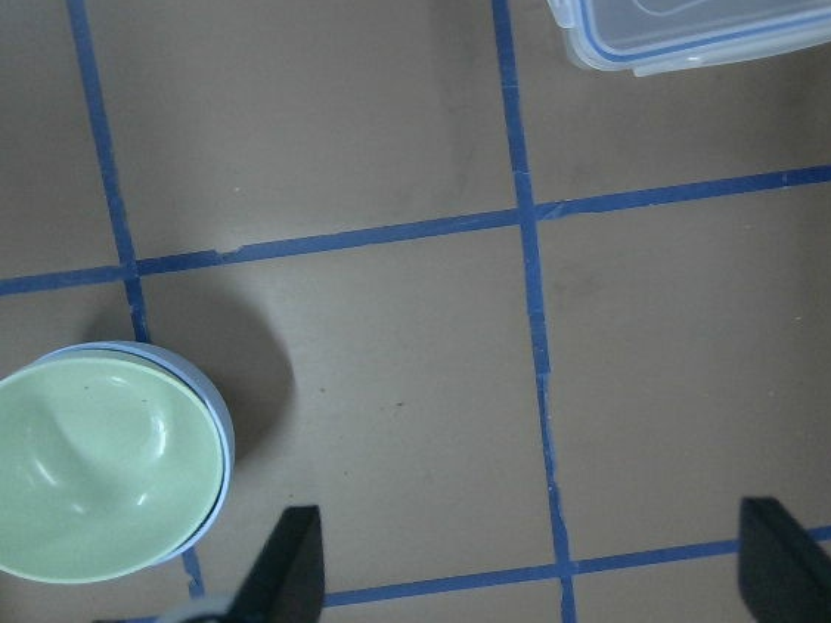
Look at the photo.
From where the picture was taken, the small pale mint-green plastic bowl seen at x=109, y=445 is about 423 millimeters away.
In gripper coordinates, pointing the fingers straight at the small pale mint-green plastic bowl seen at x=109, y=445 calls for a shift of 238 millimeters left and 80 millimeters down.
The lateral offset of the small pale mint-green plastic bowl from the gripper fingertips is 238 millimeters left.
